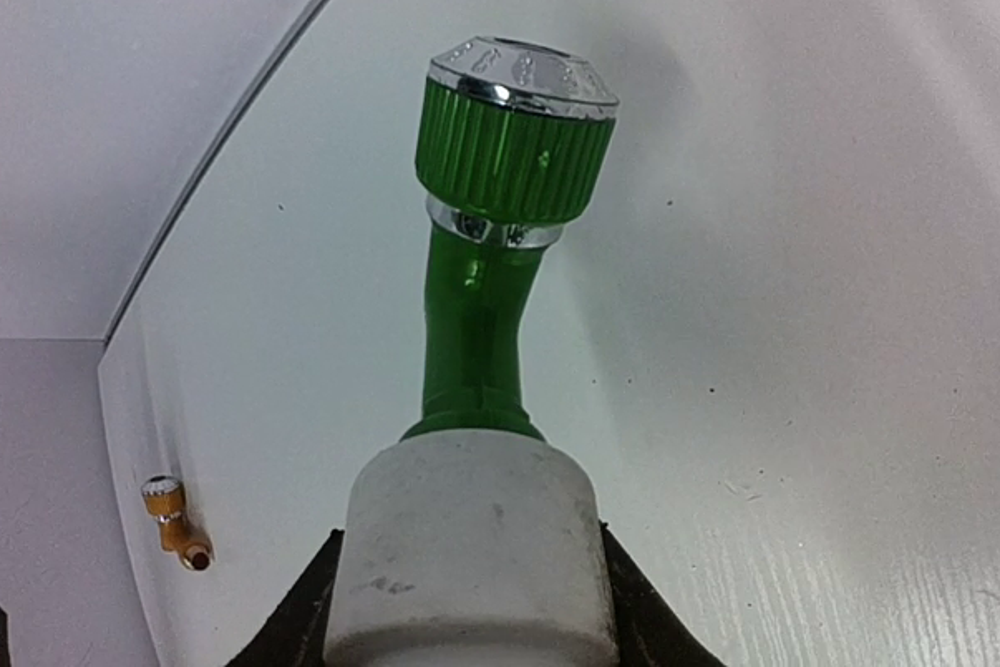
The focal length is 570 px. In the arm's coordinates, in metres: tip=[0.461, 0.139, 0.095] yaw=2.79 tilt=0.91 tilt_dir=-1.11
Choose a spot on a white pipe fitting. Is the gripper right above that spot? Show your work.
White pipe fitting: pixel (471, 551)
Spot straight below the gripper: (686, 456)
Gap right in the picture ≈ 0.018 m (measured parallel to the ground, though from here the point appears left of the landing spot)
Gap up in the picture ≈ 0.012 m (measured parallel to the ground, though from here the point appears below the landing spot)
Picture right, in the arm's axes = (cos(yaw), sin(yaw)) = (cos(2.79), sin(2.79)) = (-0.939, 0.344)
Picture up, in the arm's axes = (-sin(yaw), cos(yaw)) = (-0.344, -0.939)
Move = gap right * picture right + gap up * picture up = 0.018 * (-0.939, 0.344) + 0.012 * (-0.344, -0.939) = (-0.021, -0.005) m
Goal = tip + move = (0.461, 0.139) + (-0.021, -0.005) = (0.440, 0.134) m
Distance to move = sqrt((-0.021)^2 + (-0.005)^2) = 0.022 m
Lined up (within 0.02 m)? 0.022 >= 0.02, so no
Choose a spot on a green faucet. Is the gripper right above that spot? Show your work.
Green faucet: pixel (488, 253)
Spot straight below the gripper: (686, 456)
Gap right in the picture ≈ -0.007 m
Gap up in the picture ≈ 0.057 m
Picture right, in the arm's axes = (cos(yaw), sin(yaw)) = (cos(2.79), sin(2.79)) = (-0.939, 0.344)
Picture up, in the arm's axes = (-sin(yaw), cos(yaw)) = (-0.344, -0.939)
Move = gap right * picture right + gap up * picture up = -0.007 * (-0.939, 0.344) + 0.057 * (-0.344, -0.939) = (-0.013, -0.056) m
Goal = tip + move = (0.461, 0.139) + (-0.013, -0.056) = (0.448, 0.083) m
Distance to move = sqrt((-0.013)^2 + (-0.056)^2) = 0.057 m
Lined up (within 0.02 m)? 0.057 >= 0.02, so no
